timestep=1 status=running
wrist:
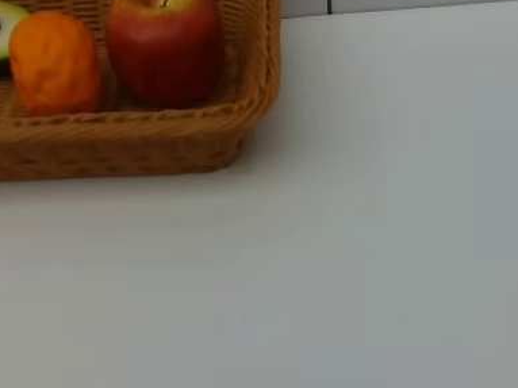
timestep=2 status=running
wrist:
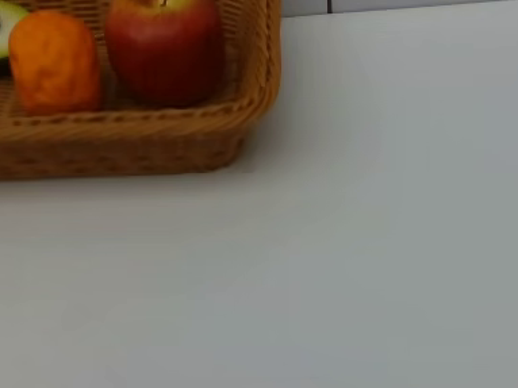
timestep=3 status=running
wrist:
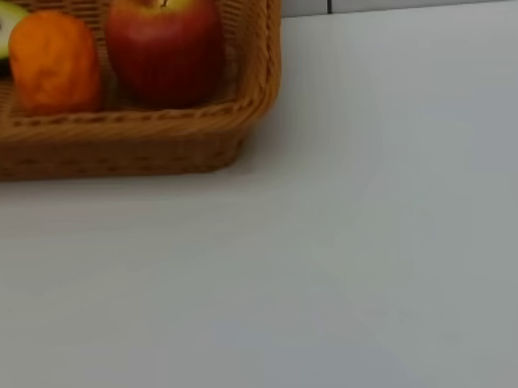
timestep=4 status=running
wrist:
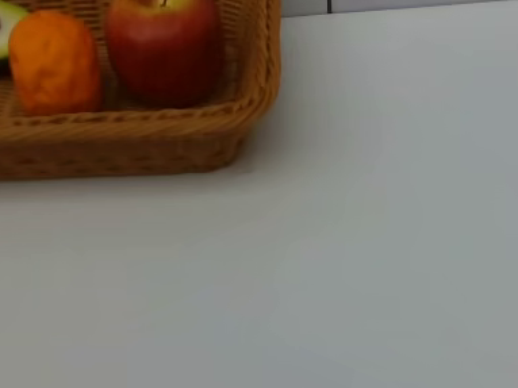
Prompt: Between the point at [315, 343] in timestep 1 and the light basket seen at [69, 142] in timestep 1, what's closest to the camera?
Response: point at [315, 343] in timestep 1

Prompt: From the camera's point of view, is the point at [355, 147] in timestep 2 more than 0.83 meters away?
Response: No

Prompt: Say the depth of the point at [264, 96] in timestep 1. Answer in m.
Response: 0.508

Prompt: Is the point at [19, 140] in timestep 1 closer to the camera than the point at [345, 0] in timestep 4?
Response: Yes

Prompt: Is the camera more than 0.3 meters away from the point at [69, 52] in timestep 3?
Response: Yes

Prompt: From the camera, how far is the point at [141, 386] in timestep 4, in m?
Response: 0.436

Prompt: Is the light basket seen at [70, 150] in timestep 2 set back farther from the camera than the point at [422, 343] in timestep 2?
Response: Yes

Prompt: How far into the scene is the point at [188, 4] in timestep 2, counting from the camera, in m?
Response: 0.552

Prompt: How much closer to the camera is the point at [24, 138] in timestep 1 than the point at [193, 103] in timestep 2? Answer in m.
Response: 0.087

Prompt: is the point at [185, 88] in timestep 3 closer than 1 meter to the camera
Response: Yes

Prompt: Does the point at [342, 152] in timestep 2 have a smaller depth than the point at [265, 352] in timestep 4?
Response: No

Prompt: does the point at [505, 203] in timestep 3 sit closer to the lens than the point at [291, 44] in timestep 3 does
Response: Yes

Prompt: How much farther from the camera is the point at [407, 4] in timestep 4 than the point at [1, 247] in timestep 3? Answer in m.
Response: 0.155

